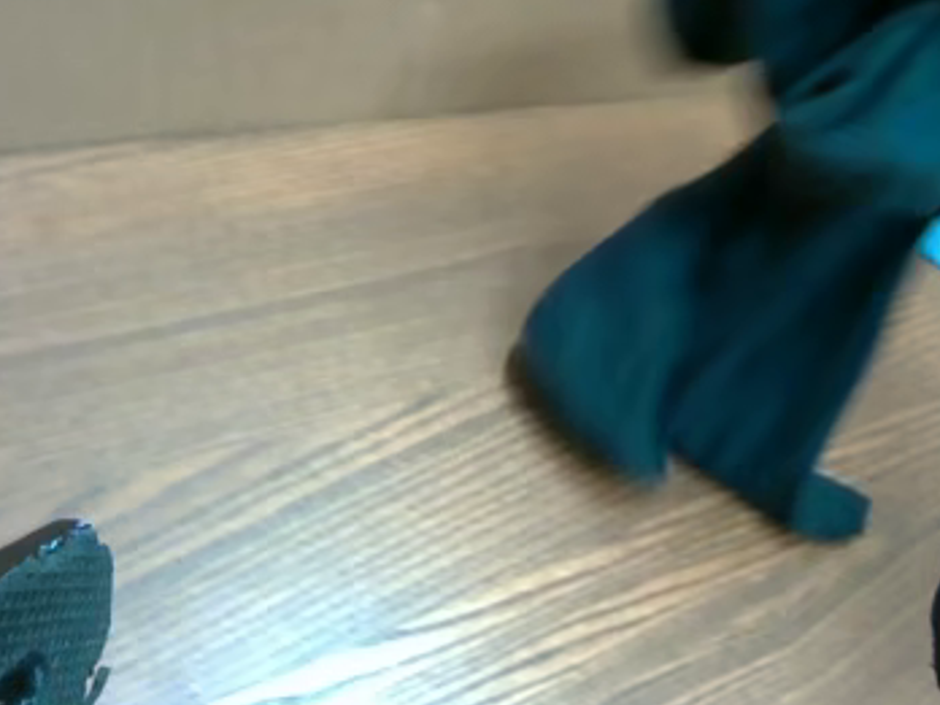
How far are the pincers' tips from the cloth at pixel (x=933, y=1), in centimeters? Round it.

38 cm

